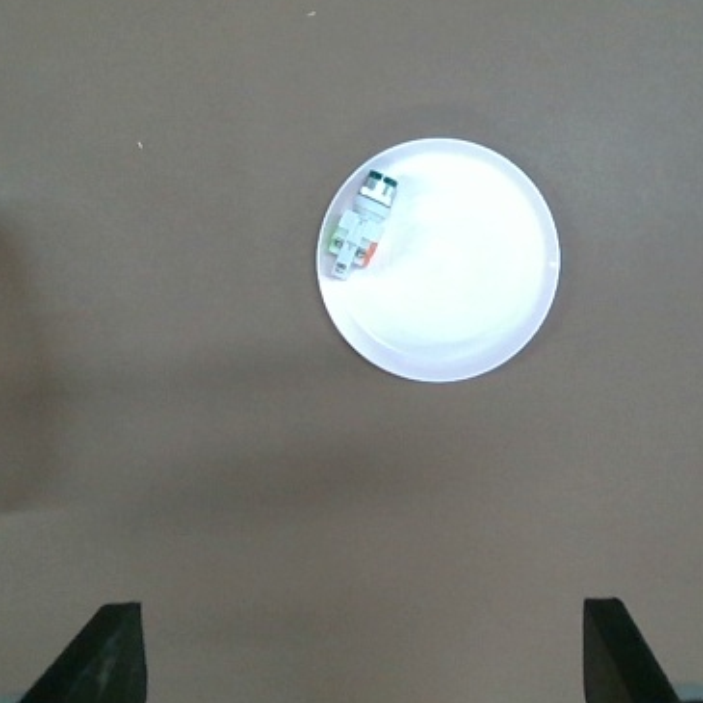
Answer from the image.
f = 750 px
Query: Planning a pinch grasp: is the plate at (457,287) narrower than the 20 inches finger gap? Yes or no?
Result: Yes.
